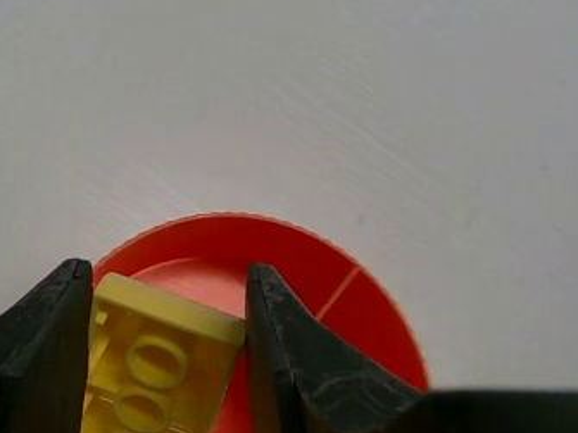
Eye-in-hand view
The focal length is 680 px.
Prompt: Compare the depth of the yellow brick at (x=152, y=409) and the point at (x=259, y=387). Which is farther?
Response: the yellow brick at (x=152, y=409)

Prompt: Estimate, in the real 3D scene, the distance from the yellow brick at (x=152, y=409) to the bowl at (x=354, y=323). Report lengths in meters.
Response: around 0.136 m

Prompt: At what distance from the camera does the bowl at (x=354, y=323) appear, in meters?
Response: around 0.272 m

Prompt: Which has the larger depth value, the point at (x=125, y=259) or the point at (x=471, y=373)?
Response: the point at (x=471, y=373)

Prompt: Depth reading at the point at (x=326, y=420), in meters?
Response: around 0.064 m

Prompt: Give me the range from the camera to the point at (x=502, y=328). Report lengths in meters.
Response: around 0.386 m

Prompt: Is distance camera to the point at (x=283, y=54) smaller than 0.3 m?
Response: no

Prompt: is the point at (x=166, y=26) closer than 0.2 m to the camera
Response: no

